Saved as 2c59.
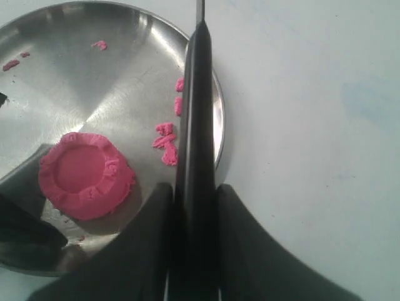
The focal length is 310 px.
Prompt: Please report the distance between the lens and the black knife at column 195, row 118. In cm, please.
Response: 12

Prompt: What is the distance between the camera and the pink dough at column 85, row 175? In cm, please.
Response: 25

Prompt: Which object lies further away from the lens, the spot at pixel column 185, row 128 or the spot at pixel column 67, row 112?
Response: spot at pixel column 67, row 112

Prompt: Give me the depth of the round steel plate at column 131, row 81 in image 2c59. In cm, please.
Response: 32

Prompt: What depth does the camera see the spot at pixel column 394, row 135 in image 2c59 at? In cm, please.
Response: 30

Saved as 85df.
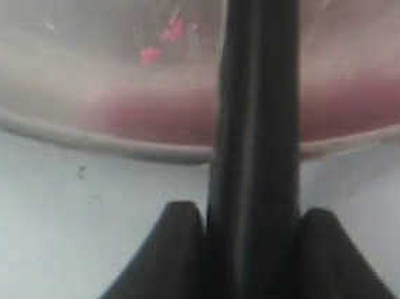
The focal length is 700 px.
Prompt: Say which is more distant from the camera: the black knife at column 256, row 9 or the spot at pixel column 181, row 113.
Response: spot at pixel column 181, row 113

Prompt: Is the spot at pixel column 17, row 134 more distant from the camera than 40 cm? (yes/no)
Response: no

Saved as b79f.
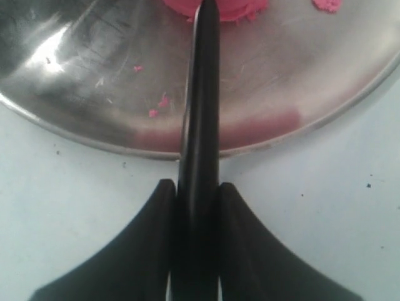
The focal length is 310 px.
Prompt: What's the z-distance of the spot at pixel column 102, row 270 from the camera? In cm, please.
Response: 7

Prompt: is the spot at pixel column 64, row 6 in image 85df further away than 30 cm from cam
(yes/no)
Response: no

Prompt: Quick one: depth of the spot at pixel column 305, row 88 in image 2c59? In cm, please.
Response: 32

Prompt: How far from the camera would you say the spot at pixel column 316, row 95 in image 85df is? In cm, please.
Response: 14

